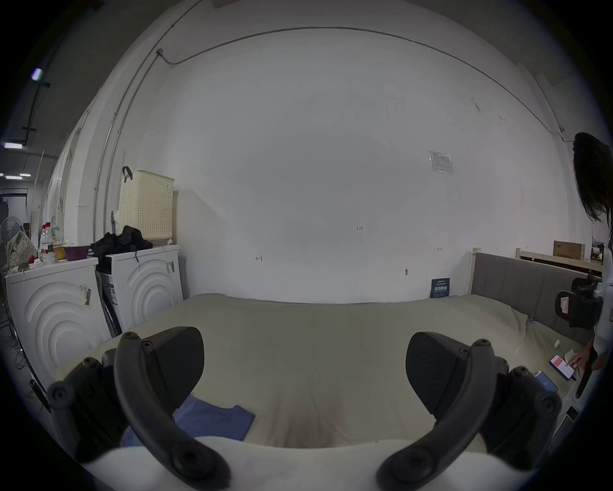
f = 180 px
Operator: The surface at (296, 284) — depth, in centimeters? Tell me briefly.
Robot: The surface at (296, 284) sits 114.9 centimeters from the camera.
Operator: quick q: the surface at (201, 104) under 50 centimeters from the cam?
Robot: no
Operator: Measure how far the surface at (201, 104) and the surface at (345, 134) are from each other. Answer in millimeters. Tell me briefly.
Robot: Straight-line distance, the surface at (201, 104) to the surface at (345, 134): 1274 millimeters.
